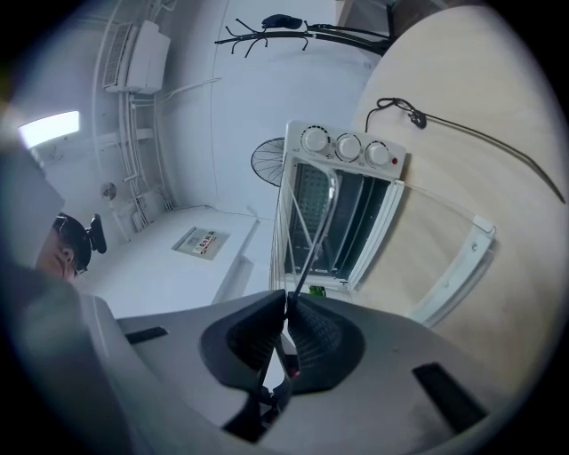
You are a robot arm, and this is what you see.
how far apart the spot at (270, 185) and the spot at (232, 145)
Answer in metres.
0.71 m
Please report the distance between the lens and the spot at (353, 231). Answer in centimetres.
38 cm
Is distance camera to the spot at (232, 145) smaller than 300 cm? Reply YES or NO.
YES
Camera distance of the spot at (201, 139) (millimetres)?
1457 mm
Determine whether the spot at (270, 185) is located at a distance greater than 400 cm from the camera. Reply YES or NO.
NO
